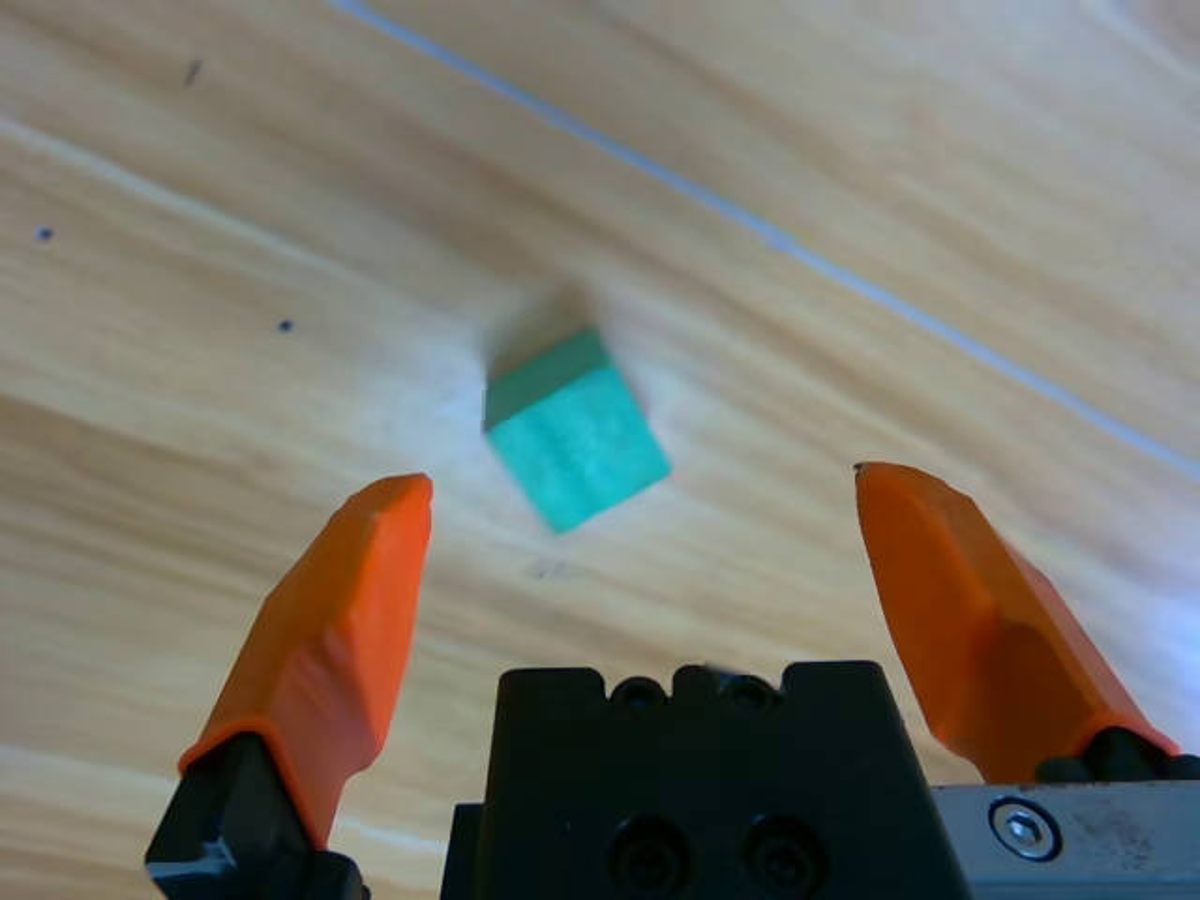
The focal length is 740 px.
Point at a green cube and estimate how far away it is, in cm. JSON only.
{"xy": [565, 422], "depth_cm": 20.5}
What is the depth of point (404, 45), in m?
0.20
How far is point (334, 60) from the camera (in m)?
0.20
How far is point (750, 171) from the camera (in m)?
0.22
